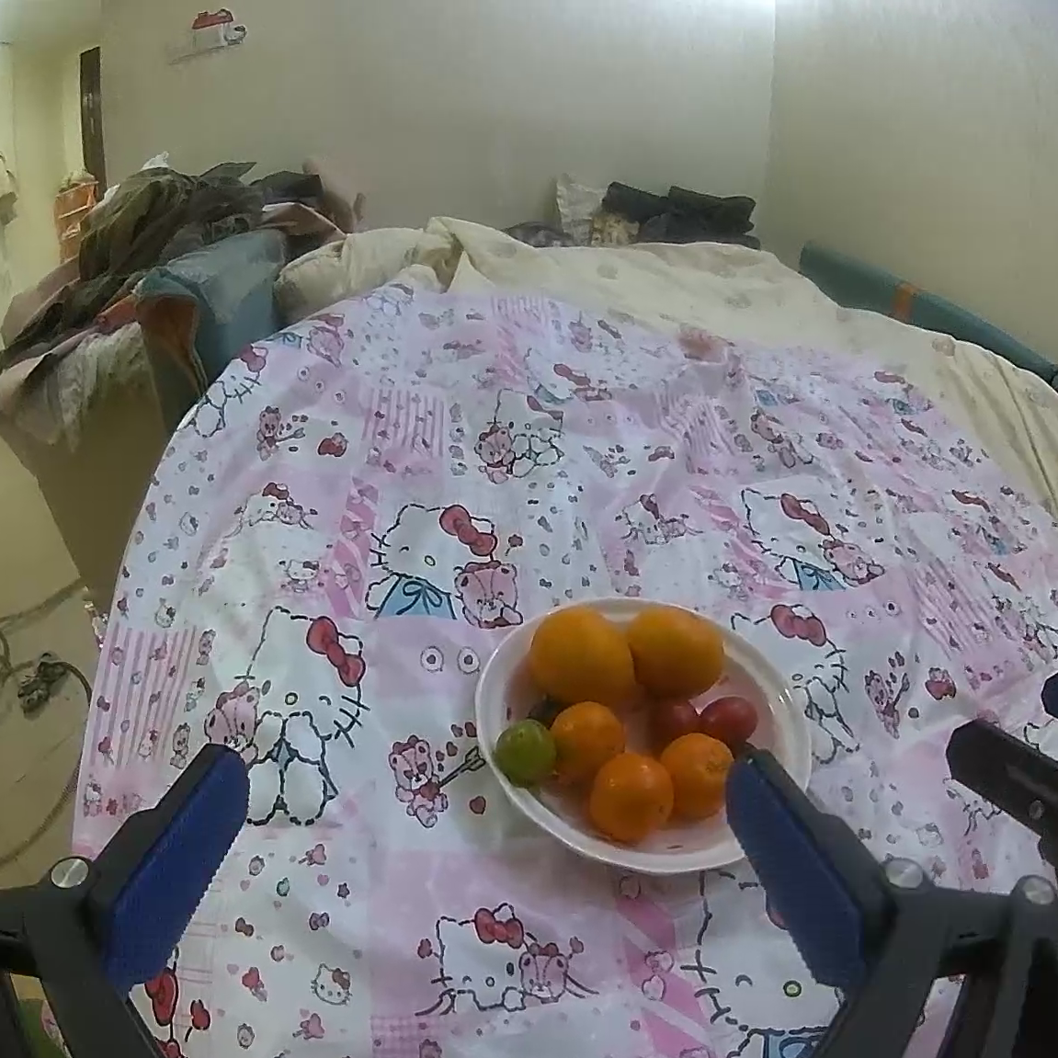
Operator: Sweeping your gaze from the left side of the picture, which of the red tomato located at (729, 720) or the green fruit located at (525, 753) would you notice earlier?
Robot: The green fruit.
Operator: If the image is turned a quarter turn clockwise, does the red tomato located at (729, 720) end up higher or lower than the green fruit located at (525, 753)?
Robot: Lower.
